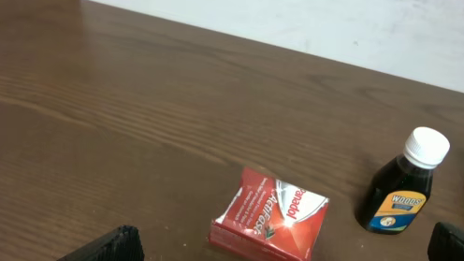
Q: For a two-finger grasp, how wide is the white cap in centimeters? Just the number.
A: 3.0
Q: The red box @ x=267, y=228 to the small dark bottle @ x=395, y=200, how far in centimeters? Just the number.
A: 11.5
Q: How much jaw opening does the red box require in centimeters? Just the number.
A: 7.5
